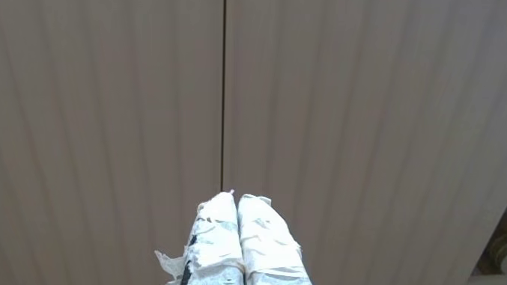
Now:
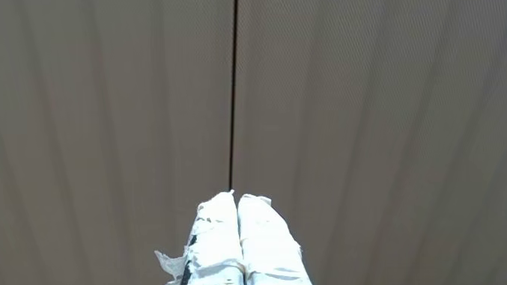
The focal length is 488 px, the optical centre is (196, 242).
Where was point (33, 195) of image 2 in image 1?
[72, 101]
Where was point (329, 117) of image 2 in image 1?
[295, 34]
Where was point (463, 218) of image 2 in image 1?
[403, 122]
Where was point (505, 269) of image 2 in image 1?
[442, 171]
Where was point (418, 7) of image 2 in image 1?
out of view
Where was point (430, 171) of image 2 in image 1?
[374, 81]
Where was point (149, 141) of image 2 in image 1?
[161, 53]
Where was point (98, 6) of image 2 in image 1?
out of view
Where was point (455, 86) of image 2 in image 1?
[386, 9]
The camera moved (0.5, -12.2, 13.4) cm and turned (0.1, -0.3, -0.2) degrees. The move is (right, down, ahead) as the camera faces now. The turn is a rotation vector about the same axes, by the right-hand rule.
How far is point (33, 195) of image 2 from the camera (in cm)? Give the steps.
Match in image 1: (72, 101)
Lens distortion: small
Without the rotation = (72, 101) rotated by (-0.1, 0.3, 0.2) degrees = (75, 102)
Parallax in y = 102 − 195 = -93 px
Pixels from centre = 102 − 242 = -140 px
Depth = (focal length × move down − pixels from centre × move ahead) / parallax = (488 × (-12.2) − (-140) × 13.4) / (-93) = (-5953.6 − (-1876)) / (-93) = -4077.6 / (-93) = 43.8 cm
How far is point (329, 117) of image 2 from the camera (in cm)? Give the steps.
Match in image 1: (295, 34)
Lens distortion: small
Without the rotation = (295, 34) rotated by (-0.1, 0.3, 0.2) degrees = (298, 35)
Parallax in y = 35 − 117 = -82 px
Pixels from centre = 35 − 242 = -207 px
Depth = (focal length × move down − pixels from centre × move ahead) / parallax = (488 × (-12.2) − (-207) × 13.4) / (-82) = (-5953.6 − (-2773.8)) / (-82) = -3179.8 / (-82) = 38.8 cm
